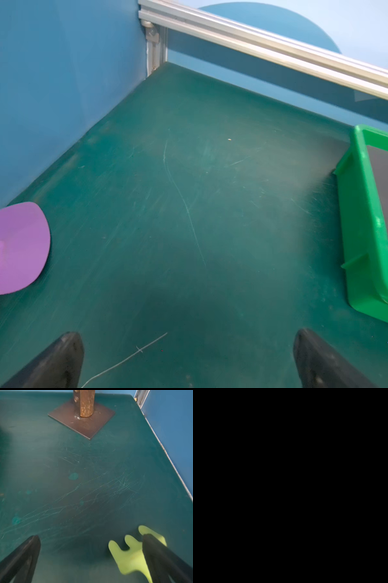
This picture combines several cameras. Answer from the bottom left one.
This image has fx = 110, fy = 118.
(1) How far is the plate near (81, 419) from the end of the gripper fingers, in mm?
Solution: 297 millimeters.
